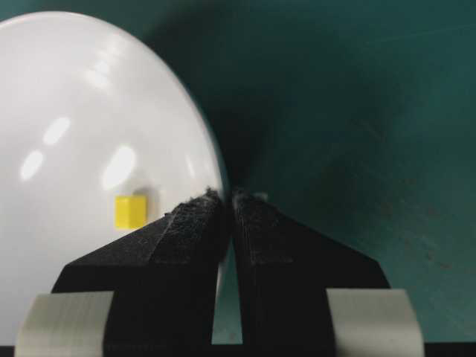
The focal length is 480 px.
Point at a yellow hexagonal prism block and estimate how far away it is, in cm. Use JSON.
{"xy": [129, 210], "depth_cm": 21.7}
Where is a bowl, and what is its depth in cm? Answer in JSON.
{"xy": [67, 88], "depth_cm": 21.4}
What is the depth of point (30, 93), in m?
0.217
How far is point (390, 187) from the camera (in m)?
0.210
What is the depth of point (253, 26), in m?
0.230
